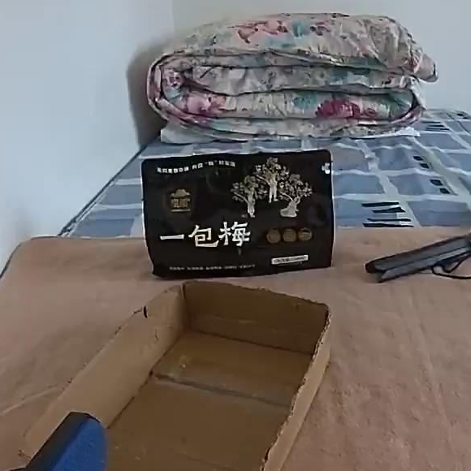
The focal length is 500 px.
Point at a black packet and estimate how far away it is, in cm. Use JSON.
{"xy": [233, 214], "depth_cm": 60.7}
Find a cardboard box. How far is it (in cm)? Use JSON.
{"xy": [202, 391], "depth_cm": 44.2}
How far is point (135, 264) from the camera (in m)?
0.651
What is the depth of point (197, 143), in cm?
124.0
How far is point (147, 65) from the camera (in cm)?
127.4
